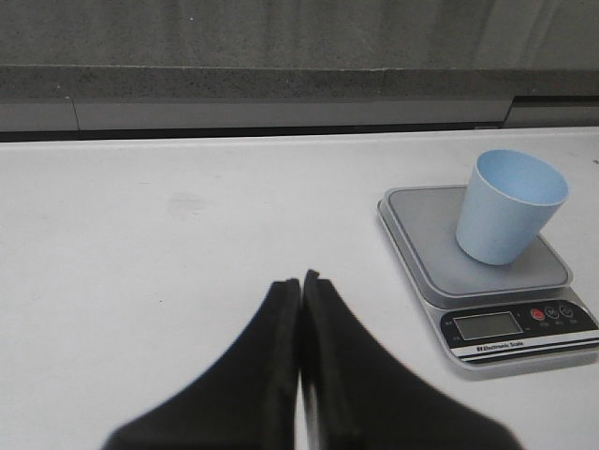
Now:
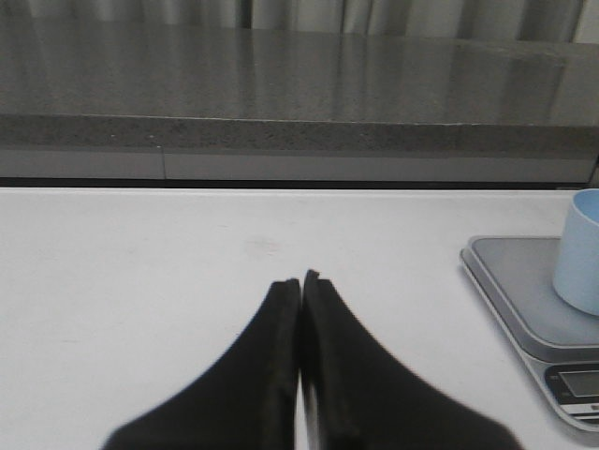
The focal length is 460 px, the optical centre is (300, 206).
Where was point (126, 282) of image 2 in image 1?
[44, 251]
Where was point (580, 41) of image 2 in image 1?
out of view
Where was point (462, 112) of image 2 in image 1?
[388, 55]
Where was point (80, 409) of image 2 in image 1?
[5, 387]
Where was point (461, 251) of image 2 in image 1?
[379, 203]
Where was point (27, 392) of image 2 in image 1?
out of view
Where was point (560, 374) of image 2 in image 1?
[453, 320]
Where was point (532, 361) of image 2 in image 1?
[431, 309]
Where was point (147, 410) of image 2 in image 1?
[72, 383]
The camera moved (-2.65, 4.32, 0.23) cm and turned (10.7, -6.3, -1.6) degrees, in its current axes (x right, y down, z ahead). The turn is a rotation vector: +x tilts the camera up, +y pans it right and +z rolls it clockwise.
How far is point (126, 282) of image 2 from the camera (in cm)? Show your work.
In image 1: (44, 251)
Lens distortion: small
Without the rotation = (44, 251) rotated by (-10.7, 6.3, 1.6) degrees = (97, 329)
Shift in y = 329 - 282 = 47 px
Pixels from centre = 329 - 206 = 123 px
Depth = (focal length * move down - pixels from centre * move ahead) / shift = (460 * 4.32 - 123 * 0.23) / 47 = (1987.2 - 28.29) / 47 = 1958.91 / 47 = 41.7 cm
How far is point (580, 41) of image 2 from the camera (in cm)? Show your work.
In image 1: out of view, so can't triangulate
Estimated depth: about 110.8 cm
